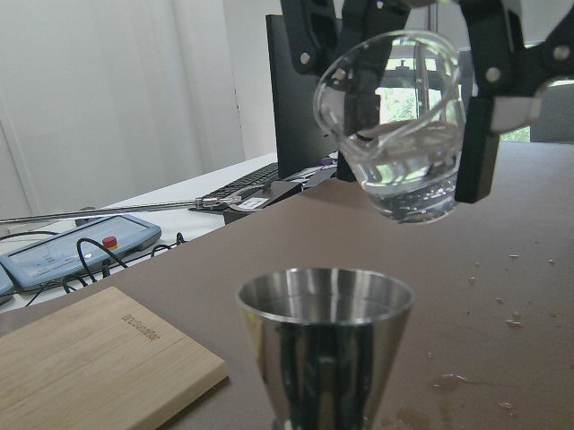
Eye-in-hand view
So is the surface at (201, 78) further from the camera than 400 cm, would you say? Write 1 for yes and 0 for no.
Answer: 0
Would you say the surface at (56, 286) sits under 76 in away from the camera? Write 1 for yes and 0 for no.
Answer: 1
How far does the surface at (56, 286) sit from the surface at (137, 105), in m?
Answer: 2.058 m
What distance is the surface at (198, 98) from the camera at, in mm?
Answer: 2451 mm
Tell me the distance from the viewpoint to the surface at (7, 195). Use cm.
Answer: 215.4 cm
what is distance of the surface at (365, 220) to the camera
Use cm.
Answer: 70.2 cm
